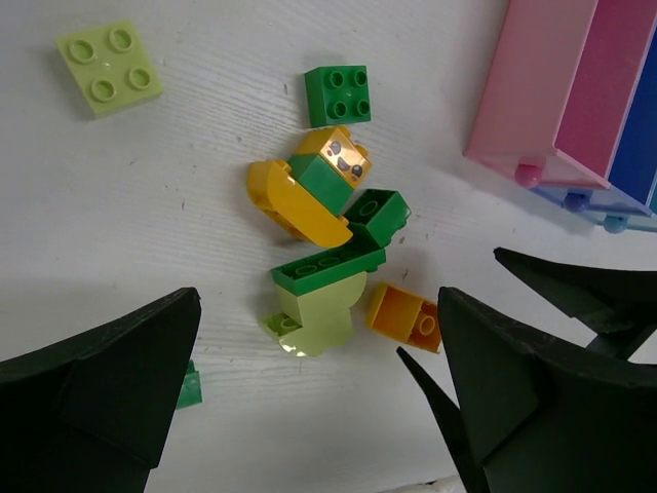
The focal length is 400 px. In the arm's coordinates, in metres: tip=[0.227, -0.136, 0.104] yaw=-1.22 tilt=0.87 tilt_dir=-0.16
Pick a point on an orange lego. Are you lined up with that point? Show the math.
Orange lego: pixel (402, 315)
Going straight down, the gripper lands at: (236, 257)
Error right in the image: about 0.098 m
Error up in the image: about -0.043 m
Image right, in the arm's axes = (cos(yaw), sin(yaw)) = (cos(-1.22), sin(-1.22)) = (0.344, -0.939)
Image up, in the arm's axes = (-sin(yaw), cos(yaw)) = (0.939, 0.344)
Move = error right * image right + error up * image up = 0.098 * (0.344, -0.939) + (-0.043) * (0.939, 0.344) = (-0.007, -0.107) m
Goal = tip + move = (0.227, -0.136) + (-0.007, -0.107) = (0.220, -0.243) m
Length of the move = sqrt((-0.007)^2 + (-0.107)^2) = 0.107 m
Lined up (within 0.02 m)? 0.107 >= 0.02, so no
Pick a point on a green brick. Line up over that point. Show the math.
Green brick: pixel (336, 89)
Going straight down, the gripper lands at: (236, 257)
Error right in the image: about 0.053 m
Error up in the image: about 0.093 m
Image right, in the arm's axes = (cos(yaw), sin(yaw)) = (cos(-1.22), sin(-1.22)) = (0.344, -0.939)
Image up, in the arm's axes = (-sin(yaw), cos(yaw)) = (0.939, 0.344)
Move = error right * image right + error up * image up = 0.053 * (0.344, -0.939) + 0.093 * (0.939, 0.344) = (0.106, -0.018) m
Goal = tip + move = (0.227, -0.136) + (0.106, -0.018) = (0.333, -0.154) m
Length of the move = sqrt(0.106^2 + (-0.018)^2) = 0.108 m
Lined up already (within 0.02 m)? 0.108 >= 0.02, so no
